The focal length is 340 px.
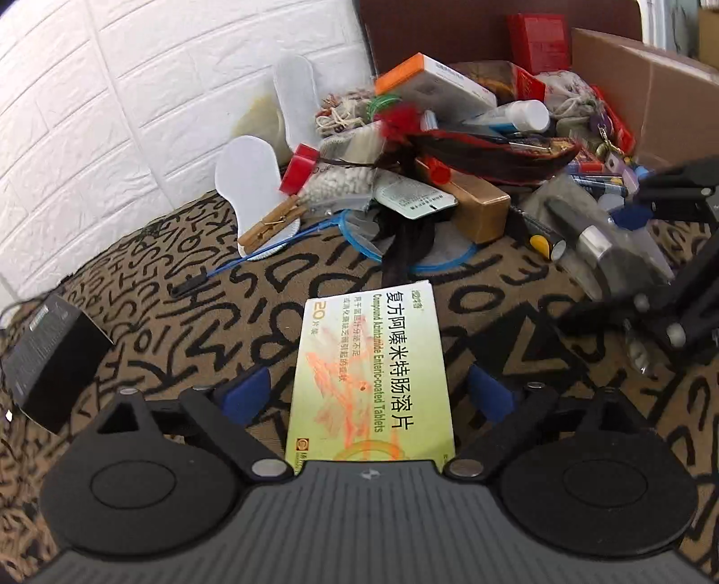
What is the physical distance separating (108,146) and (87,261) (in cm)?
13.7

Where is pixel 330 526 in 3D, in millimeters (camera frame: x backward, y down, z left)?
(-43, 35, 6)

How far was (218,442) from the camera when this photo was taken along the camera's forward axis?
2.65 inches

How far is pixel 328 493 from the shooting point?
0.167ft

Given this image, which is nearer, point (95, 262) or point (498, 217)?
point (498, 217)

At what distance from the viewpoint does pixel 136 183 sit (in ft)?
0.97

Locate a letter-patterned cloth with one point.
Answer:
[148,287]

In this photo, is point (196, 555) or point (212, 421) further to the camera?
point (212, 421)

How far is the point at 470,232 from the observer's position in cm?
18.1

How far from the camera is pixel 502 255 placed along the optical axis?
0.17m

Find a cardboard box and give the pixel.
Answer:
(647, 94)

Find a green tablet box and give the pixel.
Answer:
(370, 373)

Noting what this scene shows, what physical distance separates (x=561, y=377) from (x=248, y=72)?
41.3 centimetres

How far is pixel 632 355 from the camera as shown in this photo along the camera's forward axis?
0.357 feet

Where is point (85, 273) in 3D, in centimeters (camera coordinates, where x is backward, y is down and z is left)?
(-27.3, -2.9, 31.2)

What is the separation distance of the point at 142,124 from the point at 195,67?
8.7 centimetres

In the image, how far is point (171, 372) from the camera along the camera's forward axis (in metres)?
0.15

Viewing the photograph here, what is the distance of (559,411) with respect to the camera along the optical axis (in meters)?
0.08

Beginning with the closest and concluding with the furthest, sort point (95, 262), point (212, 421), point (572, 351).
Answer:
point (212, 421) < point (572, 351) < point (95, 262)

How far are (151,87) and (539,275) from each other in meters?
0.40
